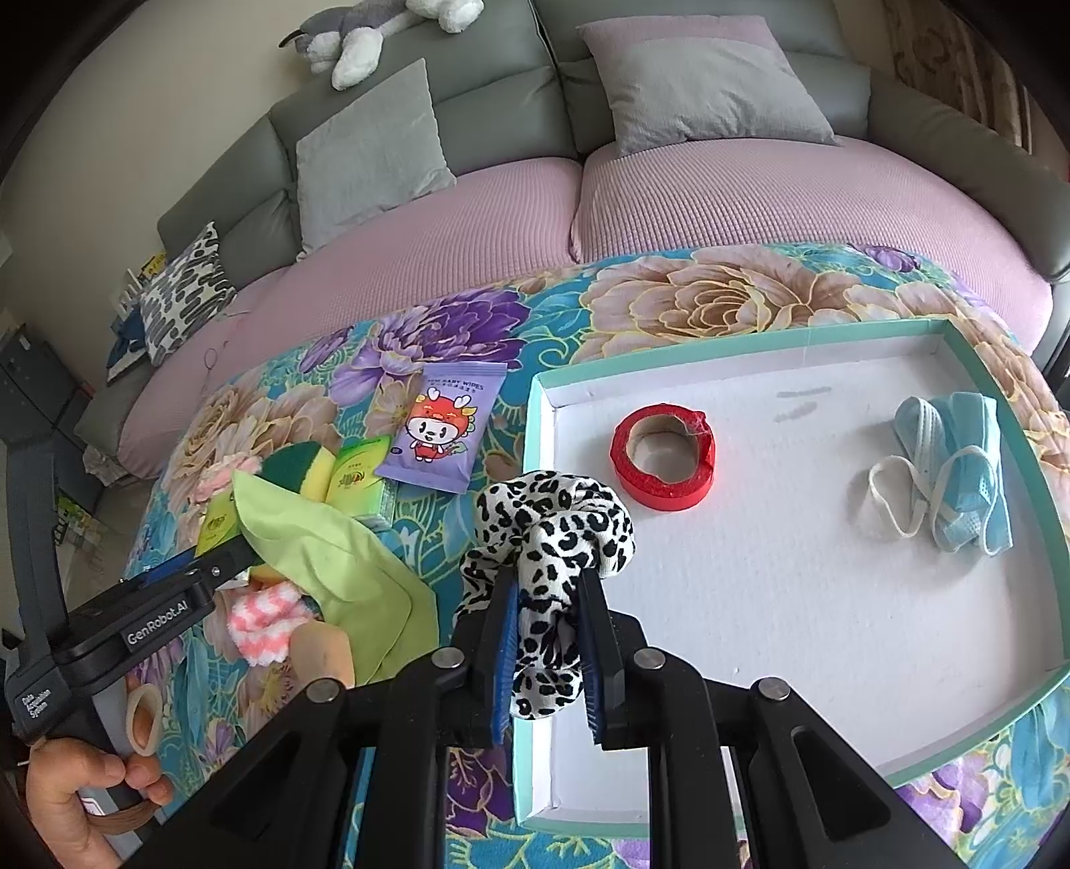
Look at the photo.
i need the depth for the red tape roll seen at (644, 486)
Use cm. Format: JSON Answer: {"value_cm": 19.0}
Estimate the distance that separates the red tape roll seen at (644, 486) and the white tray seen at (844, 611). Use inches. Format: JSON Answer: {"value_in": 4.5}
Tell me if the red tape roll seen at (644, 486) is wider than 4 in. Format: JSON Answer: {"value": false}
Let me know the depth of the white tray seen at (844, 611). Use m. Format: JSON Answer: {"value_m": 0.139}
